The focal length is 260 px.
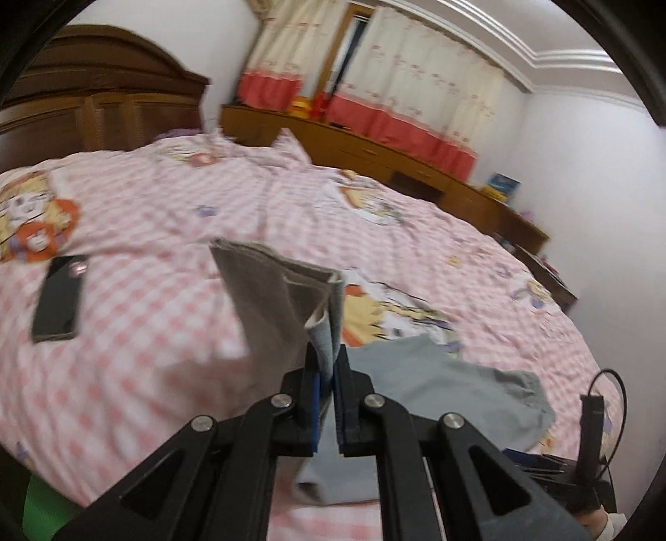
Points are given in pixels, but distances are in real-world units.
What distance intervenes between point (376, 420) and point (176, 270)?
1.200 feet

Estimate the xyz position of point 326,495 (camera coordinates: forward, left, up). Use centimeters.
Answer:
(17.0, -0.4, -18.8)

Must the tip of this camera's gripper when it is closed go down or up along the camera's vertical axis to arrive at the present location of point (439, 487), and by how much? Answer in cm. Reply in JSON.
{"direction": "down", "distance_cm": 2.4}

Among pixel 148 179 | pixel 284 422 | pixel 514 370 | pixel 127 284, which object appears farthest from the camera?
pixel 148 179

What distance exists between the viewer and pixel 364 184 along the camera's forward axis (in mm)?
1137

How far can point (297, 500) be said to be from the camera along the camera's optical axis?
0.16m

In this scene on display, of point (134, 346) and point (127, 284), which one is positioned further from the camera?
point (127, 284)

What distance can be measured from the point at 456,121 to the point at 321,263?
9.095 ft

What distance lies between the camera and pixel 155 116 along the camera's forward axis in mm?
850

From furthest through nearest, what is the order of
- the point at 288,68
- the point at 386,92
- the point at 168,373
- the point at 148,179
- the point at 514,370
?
the point at 386,92 → the point at 288,68 → the point at 148,179 → the point at 514,370 → the point at 168,373

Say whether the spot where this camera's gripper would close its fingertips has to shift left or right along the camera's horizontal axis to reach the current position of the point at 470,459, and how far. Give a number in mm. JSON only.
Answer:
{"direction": "right", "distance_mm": 40}

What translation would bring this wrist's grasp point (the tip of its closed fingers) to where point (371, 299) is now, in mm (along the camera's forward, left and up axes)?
(307, -86, 8)

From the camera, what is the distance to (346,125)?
2160 millimetres

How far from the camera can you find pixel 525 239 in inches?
68.96

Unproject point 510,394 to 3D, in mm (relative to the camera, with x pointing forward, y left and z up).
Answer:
(332, -335, -195)

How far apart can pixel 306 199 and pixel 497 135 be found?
2922 mm

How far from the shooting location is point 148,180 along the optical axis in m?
0.48

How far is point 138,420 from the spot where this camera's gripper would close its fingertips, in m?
0.19

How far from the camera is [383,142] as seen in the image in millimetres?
2257

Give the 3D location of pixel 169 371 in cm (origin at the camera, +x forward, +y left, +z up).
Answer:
(20.6, 14.9, -8.5)

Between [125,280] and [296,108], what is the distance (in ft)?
7.45

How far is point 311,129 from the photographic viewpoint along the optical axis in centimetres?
194.0

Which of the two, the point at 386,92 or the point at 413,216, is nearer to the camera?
the point at 413,216

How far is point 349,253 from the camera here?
540mm

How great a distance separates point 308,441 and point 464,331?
468 mm

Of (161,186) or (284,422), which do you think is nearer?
(284,422)

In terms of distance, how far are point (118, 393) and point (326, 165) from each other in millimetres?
2288
